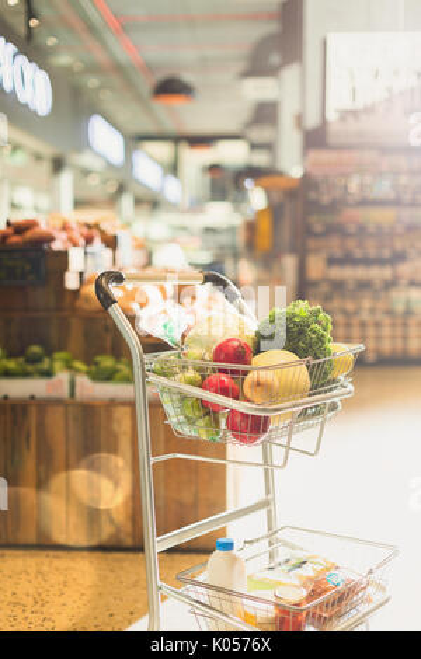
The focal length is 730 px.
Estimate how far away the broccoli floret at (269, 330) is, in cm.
177.3
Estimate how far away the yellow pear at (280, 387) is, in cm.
158.2
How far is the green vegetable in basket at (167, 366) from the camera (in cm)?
173.4
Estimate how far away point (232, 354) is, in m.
1.687
